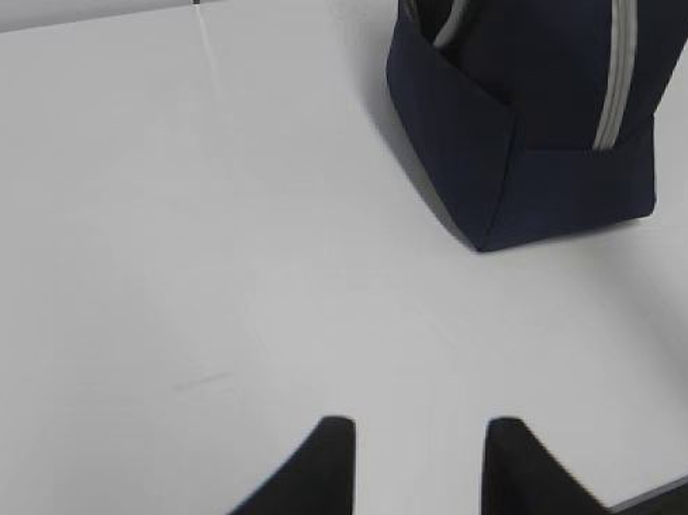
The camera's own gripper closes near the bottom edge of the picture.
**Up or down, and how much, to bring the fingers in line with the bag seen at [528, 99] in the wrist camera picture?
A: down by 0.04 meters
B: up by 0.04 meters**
B

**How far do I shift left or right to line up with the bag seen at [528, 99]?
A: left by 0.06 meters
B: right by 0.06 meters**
B

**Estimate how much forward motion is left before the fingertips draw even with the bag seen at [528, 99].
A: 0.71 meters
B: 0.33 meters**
B

